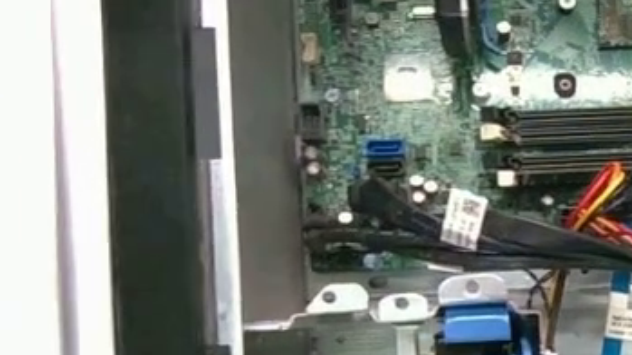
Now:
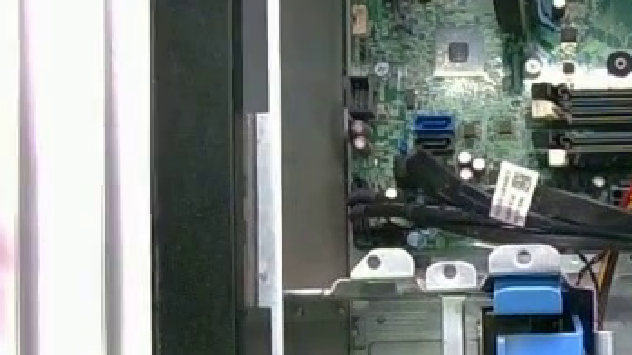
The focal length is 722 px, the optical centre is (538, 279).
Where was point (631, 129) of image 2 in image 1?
[577, 148]
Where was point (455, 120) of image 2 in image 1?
[406, 144]
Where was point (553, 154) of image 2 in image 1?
[502, 175]
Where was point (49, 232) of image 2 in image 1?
[0, 264]
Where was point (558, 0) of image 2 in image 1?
[503, 25]
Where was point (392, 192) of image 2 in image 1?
[346, 216]
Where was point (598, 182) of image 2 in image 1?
[547, 200]
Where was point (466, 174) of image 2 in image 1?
[418, 197]
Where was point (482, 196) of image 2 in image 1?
[433, 222]
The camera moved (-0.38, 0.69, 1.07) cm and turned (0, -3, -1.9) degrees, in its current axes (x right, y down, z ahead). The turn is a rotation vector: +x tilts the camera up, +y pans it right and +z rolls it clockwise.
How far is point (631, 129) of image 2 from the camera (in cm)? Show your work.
Match in image 1: (577, 148)
Lens distortion: small
Corrected for the turn = (577, 148) rotated by (0, 3, 1.9) degrees = (619, 149)
Parallax in y = 149 - 129 = 20 px
Pixels from centre = 149 - 279 = -130 px
Depth = (focal length * move down - pixels from centre * move ahead) / parallax = (722 * 0.69 - (-130) * 1.07) / 20 = (498.18 - (-139.1)) / 20 = 637.28 / 20 = 31.9 cm
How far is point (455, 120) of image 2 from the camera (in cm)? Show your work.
Match in image 1: (406, 144)
Lens distortion: small
Corrected for the turn = (406, 144) rotated by (0, 3, 1.9) degrees = (449, 141)
Parallax in y = 141 - 120 = 21 px
Pixels from centre = 141 - 279 = -138 px
Depth = (focal length * move down - pixels from centre * move ahead) / parallax = (722 * 0.69 - (-138) * 1.07) / 21 = (498.18 - (-147.66)) / 21 = 645.84 / 21 = 30.8 cm
